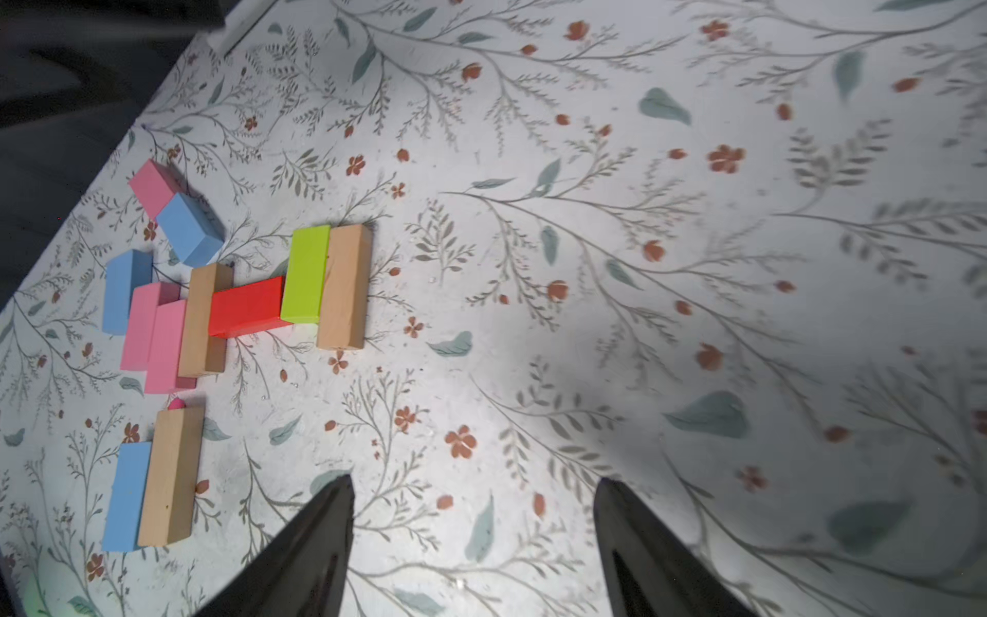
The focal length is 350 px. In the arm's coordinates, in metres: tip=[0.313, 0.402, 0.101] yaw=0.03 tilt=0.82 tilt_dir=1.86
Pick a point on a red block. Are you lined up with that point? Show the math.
Red block: pixel (244, 311)
Spot straight below the gripper: (525, 467)
Offset right in the image ~ -0.183 m
Offset up in the image ~ 0.086 m
Image right, in the arm's axes = (cos(yaw), sin(yaw)) = (cos(0.03), sin(0.03)) = (1.000, 0.030)
Image up, in the arm's axes = (-sin(yaw), cos(yaw)) = (-0.030, 1.000)
Move = offset right * image right + offset up * image up = -0.183 * (1.000, 0.030) + 0.086 * (-0.030, 1.000) = (-0.186, 0.081) m
New position = tip + move = (0.313, 0.402) + (-0.186, 0.081) = (0.127, 0.483) m
Distance to move = sqrt((-0.186)**2 + 0.081**2) = 0.203 m
Lined up (within 0.02 m)? 0.203 >= 0.02, so no
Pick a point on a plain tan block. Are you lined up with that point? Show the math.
Plain tan block: pixel (347, 262)
Spot straight below the gripper: (525, 467)
Offset right in the image ~ -0.106 m
Offset up in the image ~ 0.109 m
Image right, in the arm's axes = (cos(yaw), sin(yaw)) = (cos(0.03), sin(0.03)) = (1.000, 0.030)
Image up, in the arm's axes = (-sin(yaw), cos(yaw)) = (-0.030, 1.000)
Move = offset right * image right + offset up * image up = -0.106 * (1.000, 0.030) + 0.109 * (-0.030, 1.000) = (-0.109, 0.106) m
New position = tip + move = (0.313, 0.402) + (-0.109, 0.106) = (0.204, 0.508) m
Distance to move = sqrt((-0.109)**2 + 0.106**2) = 0.152 m
Lined up (within 0.02 m)? 0.152 >= 0.02, so no
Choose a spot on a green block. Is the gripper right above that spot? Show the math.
Green block: pixel (310, 240)
Spot straight below the gripper: (525, 467)
Offset right in the image ~ -0.137 m
Offset up in the image ~ 0.128 m
Image right, in the arm's axes = (cos(yaw), sin(yaw)) = (cos(0.03), sin(0.03)) = (1.000, 0.030)
Image up, in the arm's axes = (-sin(yaw), cos(yaw)) = (-0.030, 1.000)
Move = offset right * image right + offset up * image up = -0.137 * (1.000, 0.030) + 0.128 * (-0.030, 1.000) = (-0.141, 0.124) m
New position = tip + move = (0.313, 0.402) + (-0.141, 0.124) = (0.172, 0.526) m
Distance to move = sqrt((-0.141)**2 + 0.124**2) = 0.188 m
Lined up (within 0.02 m)? 0.188 >= 0.02, so no
